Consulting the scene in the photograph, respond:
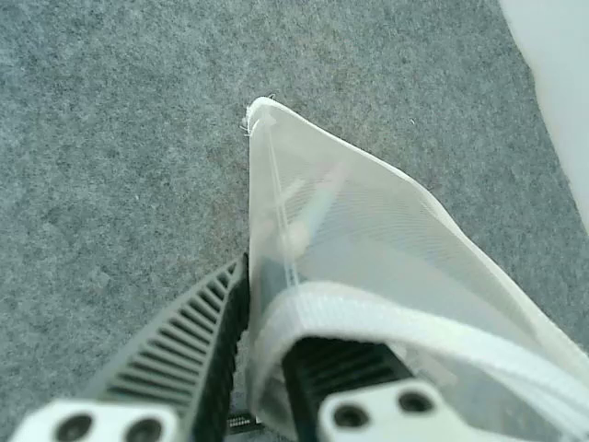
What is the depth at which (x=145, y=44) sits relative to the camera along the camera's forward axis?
0.785 feet

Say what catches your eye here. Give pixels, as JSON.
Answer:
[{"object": "white mesh pouch", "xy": [359, 231]}, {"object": "white zipper tape", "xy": [414, 334]}]

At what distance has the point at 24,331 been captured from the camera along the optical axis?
214 millimetres

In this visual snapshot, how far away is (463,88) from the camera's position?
0.329 metres

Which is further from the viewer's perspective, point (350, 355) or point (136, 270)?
point (136, 270)

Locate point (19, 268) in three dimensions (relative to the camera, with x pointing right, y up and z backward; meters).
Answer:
(-0.141, -0.023, -0.214)

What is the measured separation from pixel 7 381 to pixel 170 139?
152 millimetres

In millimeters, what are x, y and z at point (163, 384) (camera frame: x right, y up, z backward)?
(-27, -32, -84)

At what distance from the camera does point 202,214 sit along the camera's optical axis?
0.809 feet

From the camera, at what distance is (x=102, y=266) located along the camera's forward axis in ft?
0.747

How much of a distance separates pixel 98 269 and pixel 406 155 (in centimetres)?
21.8

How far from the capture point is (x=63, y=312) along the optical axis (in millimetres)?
220

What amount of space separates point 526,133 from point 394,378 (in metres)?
0.337

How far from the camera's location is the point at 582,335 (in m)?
0.364

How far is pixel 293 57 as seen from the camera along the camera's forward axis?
27.3 cm

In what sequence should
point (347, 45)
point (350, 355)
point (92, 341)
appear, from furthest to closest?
point (347, 45) > point (92, 341) > point (350, 355)

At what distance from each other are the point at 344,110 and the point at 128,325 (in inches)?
7.60

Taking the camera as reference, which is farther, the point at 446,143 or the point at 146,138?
the point at 446,143
